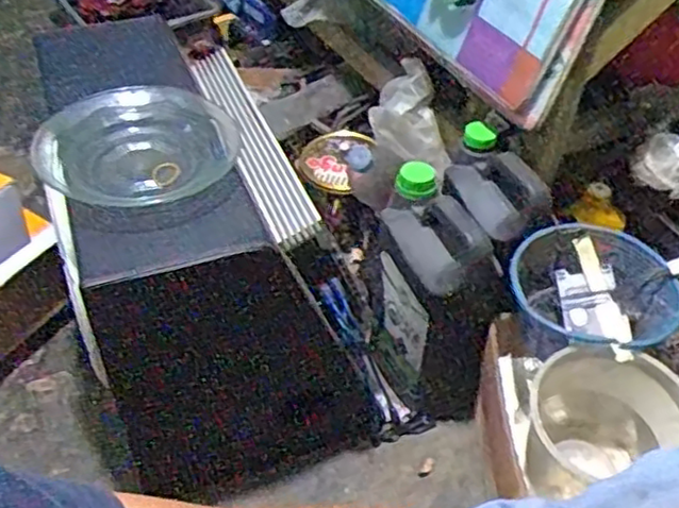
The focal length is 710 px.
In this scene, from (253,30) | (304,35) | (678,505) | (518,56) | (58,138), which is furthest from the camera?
(253,30)

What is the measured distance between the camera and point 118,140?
0.828 m

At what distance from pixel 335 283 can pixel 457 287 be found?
162 millimetres

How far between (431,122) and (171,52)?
465mm

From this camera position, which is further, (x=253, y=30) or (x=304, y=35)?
(x=253, y=30)

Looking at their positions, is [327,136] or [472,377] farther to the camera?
[327,136]

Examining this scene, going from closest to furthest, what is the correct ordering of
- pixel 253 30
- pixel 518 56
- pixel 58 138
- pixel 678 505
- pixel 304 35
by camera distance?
pixel 678 505, pixel 58 138, pixel 518 56, pixel 304 35, pixel 253 30

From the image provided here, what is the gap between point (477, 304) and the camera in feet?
3.110

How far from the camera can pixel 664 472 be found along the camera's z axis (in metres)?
0.442

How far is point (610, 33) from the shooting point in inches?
34.75

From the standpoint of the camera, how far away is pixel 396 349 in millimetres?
1003

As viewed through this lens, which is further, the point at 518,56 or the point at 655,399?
the point at 518,56

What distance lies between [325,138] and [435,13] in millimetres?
339

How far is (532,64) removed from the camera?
908 mm

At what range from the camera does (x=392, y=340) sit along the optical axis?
100.3 cm

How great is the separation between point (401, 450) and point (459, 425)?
0.291 feet

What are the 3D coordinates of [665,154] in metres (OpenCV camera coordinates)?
(0.463, -0.141, 1.015)

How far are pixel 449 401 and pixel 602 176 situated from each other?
40.7 cm

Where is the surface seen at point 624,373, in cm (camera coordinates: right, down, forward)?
(33.3, 14.0, 83.6)

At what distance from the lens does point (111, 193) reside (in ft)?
2.475

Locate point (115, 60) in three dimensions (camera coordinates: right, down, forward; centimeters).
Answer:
(-49.4, -42.8, 157.6)

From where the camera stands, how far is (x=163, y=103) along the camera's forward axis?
0.860 meters

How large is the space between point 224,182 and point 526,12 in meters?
0.459
